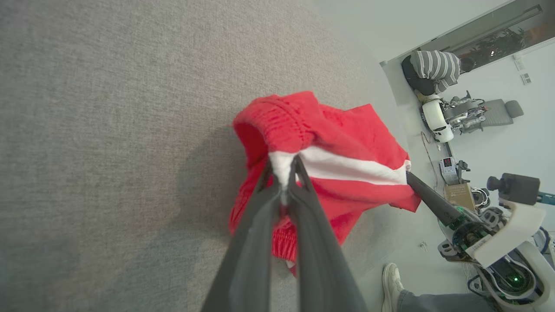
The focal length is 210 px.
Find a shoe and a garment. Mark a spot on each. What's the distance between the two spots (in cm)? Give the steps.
Shoe: at (392, 277), depth ≈ 90.9 cm
Garment: at (436, 64), depth ≈ 212.9 cm
Difference in the image plane ≈ 184.2 cm
Depth difference = 212.9 - 90.9 = 122.0 cm
Straight-line distance = √(difference in the image plane² + depth difference²) = √(184.2² + 122.0²) = 220.9 cm
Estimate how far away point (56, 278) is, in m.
0.087
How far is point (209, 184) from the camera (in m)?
0.143
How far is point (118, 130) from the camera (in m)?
0.112
